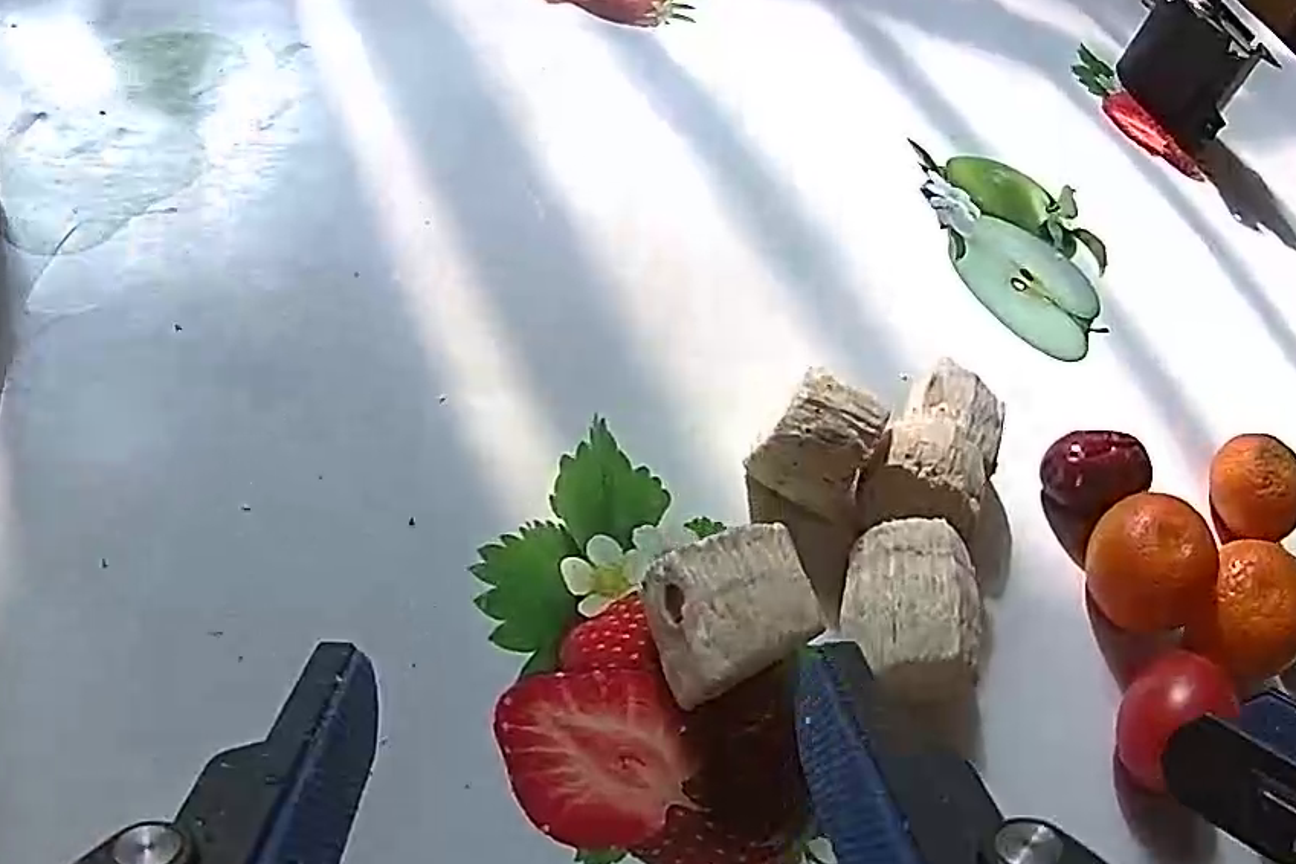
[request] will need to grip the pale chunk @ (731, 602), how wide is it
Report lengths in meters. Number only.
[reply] 0.027
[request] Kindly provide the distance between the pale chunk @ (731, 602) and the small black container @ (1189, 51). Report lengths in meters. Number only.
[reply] 0.384
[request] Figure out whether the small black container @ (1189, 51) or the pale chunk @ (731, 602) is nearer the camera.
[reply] pale chunk
